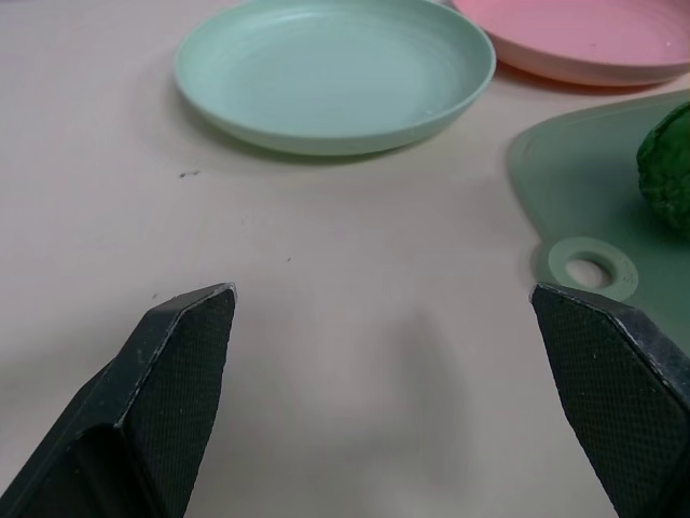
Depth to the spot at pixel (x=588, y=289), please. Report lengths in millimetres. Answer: 168 millimetres
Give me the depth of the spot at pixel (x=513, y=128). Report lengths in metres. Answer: 0.245 metres
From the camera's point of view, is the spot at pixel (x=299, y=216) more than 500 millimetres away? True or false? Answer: false
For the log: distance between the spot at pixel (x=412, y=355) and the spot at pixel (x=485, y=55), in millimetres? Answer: 200 millimetres
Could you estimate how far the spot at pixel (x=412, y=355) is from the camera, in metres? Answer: 0.152 metres
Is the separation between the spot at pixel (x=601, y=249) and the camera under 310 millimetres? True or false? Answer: true
